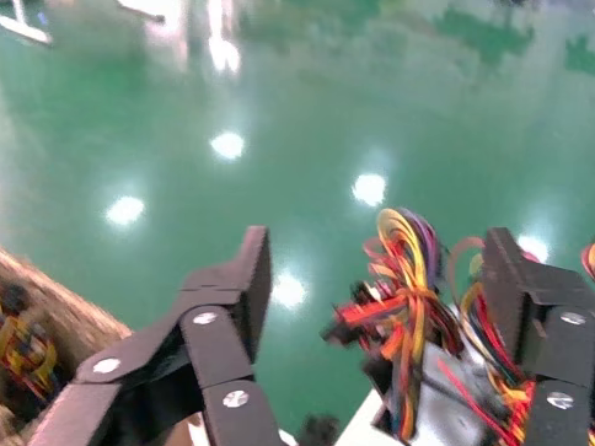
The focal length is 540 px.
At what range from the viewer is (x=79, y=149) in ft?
8.228

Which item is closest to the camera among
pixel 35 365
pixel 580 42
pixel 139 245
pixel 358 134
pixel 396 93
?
pixel 35 365

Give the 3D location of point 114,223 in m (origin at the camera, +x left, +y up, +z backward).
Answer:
(0.686, -0.001, -2.094)

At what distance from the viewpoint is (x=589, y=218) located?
7.567ft

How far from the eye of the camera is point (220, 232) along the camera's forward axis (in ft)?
6.830

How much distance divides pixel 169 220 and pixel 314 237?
0.566 metres

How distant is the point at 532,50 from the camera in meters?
3.939

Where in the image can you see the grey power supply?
[432,419]

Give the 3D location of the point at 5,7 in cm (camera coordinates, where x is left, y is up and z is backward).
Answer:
(206.7, 153.1, -400.2)

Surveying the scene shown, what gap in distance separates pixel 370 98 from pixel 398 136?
1.486ft

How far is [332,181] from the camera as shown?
241.8 centimetres

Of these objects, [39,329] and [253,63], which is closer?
[39,329]

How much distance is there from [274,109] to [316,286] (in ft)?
4.499

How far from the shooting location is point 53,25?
3.729 metres

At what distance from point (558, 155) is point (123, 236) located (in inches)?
85.85

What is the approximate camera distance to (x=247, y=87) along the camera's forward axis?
10.339ft

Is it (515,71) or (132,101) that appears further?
(515,71)

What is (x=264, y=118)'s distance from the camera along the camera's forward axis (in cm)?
287.0
